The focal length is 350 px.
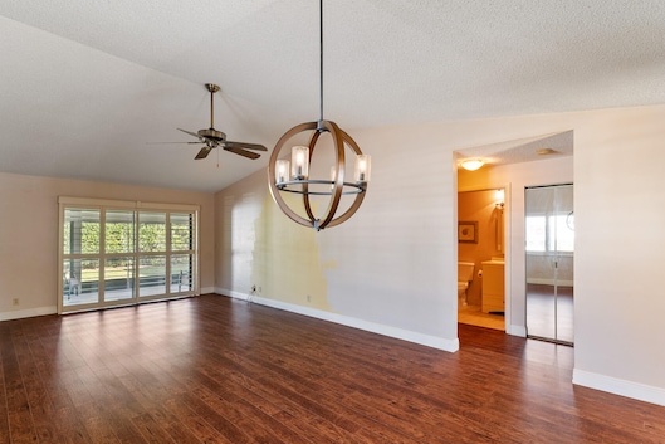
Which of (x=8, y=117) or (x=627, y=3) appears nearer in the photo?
(x=627, y=3)

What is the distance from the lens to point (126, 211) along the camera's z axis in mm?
6842

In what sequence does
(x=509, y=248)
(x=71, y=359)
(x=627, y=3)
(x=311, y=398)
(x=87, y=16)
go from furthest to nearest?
1. (x=509, y=248)
2. (x=71, y=359)
3. (x=311, y=398)
4. (x=87, y=16)
5. (x=627, y=3)

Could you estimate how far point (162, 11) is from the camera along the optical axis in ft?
7.25

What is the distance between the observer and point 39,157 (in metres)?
5.20

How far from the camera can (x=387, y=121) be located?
452 centimetres

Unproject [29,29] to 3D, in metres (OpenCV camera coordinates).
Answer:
(-2.36, -1.50, 2.67)

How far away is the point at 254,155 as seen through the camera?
4313 millimetres

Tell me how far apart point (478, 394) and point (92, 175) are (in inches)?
265

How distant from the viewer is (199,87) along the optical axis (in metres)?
3.94

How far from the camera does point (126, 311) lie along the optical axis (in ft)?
20.8

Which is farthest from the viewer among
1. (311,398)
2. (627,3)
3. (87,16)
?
(311,398)

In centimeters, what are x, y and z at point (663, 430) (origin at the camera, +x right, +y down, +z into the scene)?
(241, 152, 266)

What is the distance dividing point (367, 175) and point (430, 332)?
9.58 feet

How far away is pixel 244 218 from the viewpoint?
739 centimetres

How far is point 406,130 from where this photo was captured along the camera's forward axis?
4751 mm

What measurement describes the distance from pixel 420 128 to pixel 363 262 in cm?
201

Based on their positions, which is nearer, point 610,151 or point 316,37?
point 316,37

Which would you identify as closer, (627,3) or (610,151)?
(627,3)

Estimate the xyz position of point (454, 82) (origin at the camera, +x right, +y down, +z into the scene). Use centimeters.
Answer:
(103, -118, 302)

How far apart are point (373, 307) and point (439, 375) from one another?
1596 millimetres

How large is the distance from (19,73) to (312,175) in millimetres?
3908

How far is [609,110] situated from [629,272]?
1.46m
